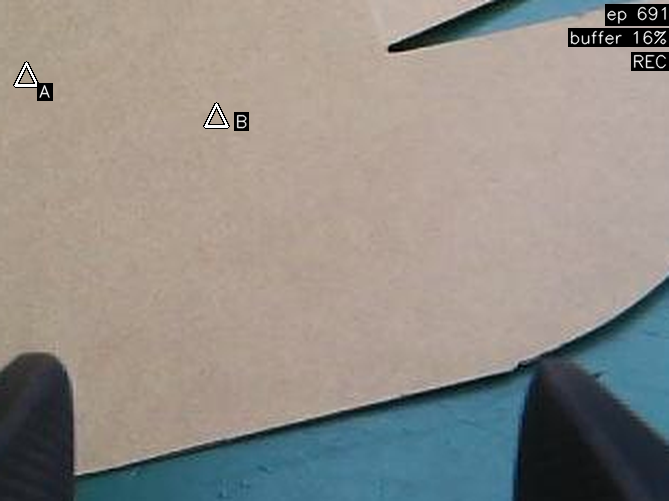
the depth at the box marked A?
30.4 cm
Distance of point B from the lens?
29.5 cm
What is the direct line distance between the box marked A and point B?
5.9 cm
